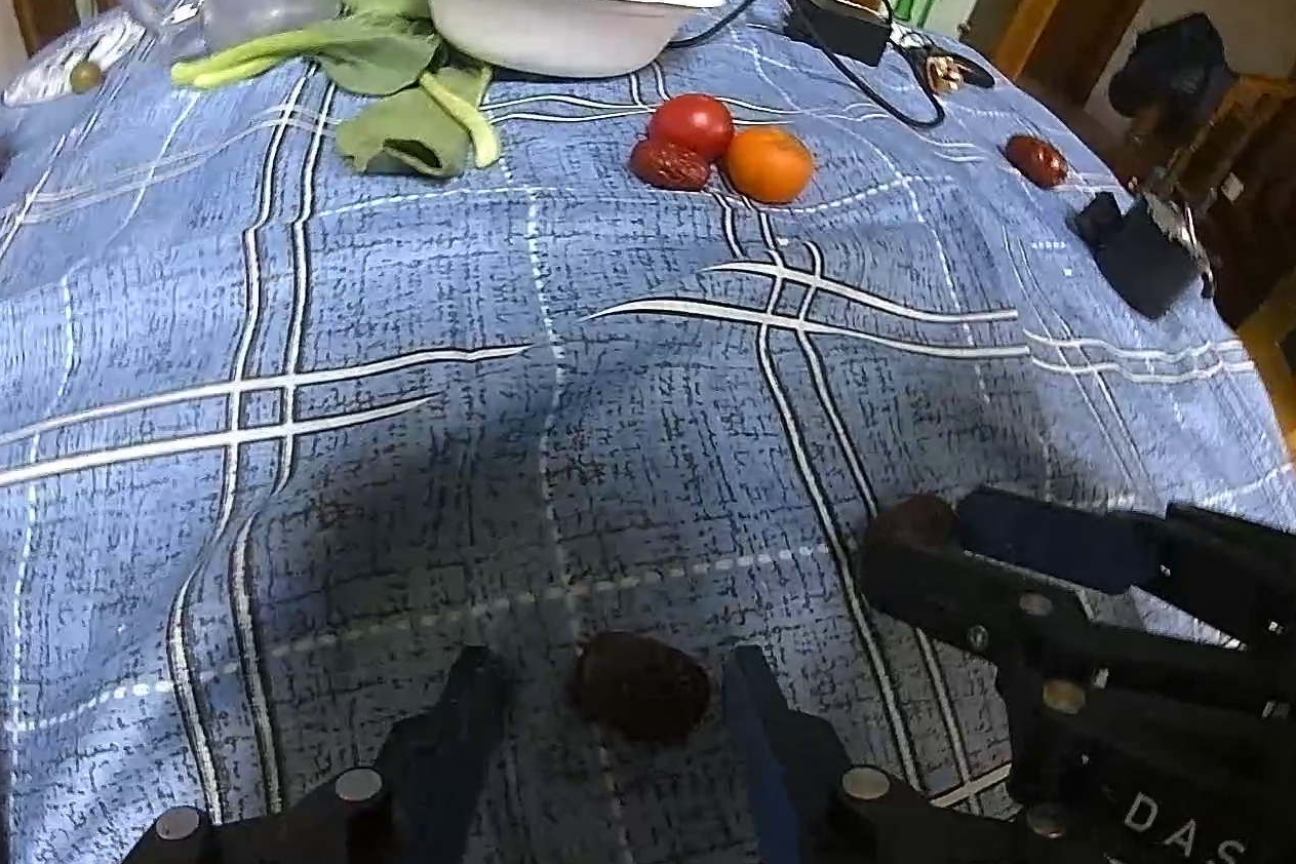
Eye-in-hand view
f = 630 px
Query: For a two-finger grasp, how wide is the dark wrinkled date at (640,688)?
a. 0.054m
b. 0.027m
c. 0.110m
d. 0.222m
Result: b.
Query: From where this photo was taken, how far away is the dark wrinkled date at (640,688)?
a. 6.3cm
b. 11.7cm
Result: b.
